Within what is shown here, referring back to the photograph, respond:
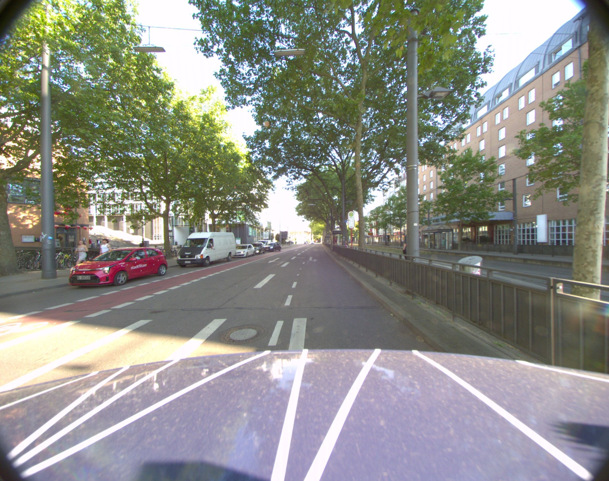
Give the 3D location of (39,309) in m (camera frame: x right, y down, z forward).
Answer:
(-7.47, 1.86, 6.01)

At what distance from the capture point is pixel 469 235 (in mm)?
40677

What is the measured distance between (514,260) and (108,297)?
21.9 metres

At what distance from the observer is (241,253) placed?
23.2 meters

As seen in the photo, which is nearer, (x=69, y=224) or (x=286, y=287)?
(x=286, y=287)

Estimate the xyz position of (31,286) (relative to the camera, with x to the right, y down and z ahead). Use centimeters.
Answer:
(-1087, 172, 848)

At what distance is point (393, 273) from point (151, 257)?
10858 millimetres

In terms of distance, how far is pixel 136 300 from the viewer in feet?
21.5

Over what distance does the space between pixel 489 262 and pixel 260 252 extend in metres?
23.7

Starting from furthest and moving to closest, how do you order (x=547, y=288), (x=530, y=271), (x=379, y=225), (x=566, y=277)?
(x=379, y=225)
(x=530, y=271)
(x=566, y=277)
(x=547, y=288)

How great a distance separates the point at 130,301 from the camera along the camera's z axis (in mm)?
6454

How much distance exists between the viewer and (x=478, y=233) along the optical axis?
38.6m

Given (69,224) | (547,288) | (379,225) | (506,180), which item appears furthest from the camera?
(379,225)

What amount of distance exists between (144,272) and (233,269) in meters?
4.69

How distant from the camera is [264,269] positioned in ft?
42.6

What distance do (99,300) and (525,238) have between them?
143 feet

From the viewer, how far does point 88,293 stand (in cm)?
769

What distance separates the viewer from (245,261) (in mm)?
19171

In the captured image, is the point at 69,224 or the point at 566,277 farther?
the point at 69,224

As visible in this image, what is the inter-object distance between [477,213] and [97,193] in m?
37.5

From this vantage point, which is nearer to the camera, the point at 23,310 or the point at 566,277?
the point at 23,310

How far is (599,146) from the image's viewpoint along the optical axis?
2053 mm

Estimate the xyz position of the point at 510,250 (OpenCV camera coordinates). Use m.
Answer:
(17.60, 0.64, 18.37)
